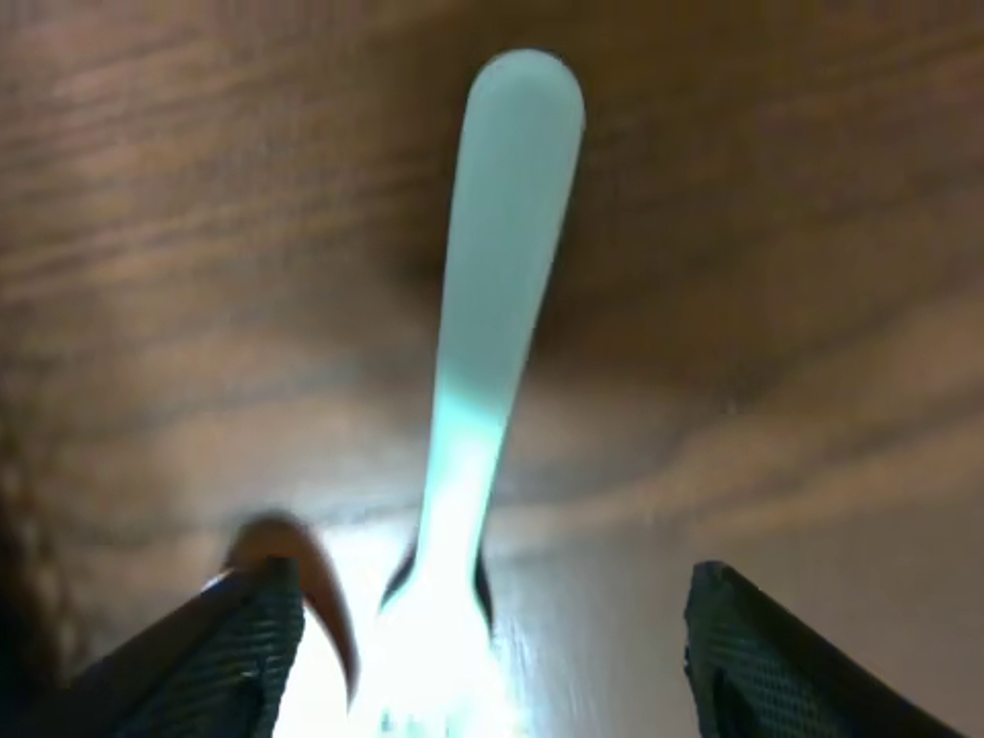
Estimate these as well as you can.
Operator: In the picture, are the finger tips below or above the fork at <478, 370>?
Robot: Below.
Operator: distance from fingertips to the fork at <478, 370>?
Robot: 5.4cm.
